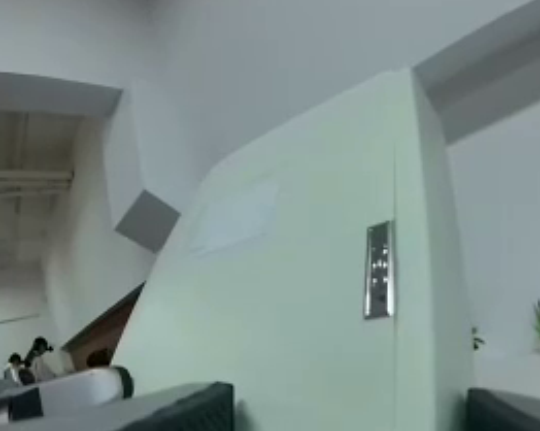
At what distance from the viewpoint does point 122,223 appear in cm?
137.4

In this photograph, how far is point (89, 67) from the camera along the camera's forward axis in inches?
50.83

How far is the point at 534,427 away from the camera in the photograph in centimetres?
4.2

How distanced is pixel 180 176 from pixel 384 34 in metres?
0.920

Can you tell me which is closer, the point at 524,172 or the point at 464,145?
the point at 524,172

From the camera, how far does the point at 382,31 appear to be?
66.7cm

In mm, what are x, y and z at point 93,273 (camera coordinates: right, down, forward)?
(-1500, 462, 2549)

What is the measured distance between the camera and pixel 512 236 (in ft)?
1.960

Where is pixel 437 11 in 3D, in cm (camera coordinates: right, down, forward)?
(35.1, -47.0, 56.4)

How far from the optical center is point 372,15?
0.686 meters

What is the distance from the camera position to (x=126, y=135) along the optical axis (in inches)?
51.99

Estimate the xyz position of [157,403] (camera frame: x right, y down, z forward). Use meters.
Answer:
(-0.031, 0.048, 0.074)

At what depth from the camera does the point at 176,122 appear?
135.7cm

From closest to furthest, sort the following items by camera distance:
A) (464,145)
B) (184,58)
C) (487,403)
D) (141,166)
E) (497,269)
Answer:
(487,403)
(497,269)
(464,145)
(141,166)
(184,58)

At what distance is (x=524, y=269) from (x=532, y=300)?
0.080 meters

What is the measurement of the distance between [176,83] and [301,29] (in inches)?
28.55

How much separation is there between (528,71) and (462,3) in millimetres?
242

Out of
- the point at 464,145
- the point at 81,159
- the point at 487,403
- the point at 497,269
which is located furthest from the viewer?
the point at 81,159

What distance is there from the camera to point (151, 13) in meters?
1.646

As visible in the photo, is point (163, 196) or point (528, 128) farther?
point (163, 196)

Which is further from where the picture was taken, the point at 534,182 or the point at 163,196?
the point at 163,196

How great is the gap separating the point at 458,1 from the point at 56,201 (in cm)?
437.4

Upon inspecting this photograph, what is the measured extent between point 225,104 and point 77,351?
15.700 ft
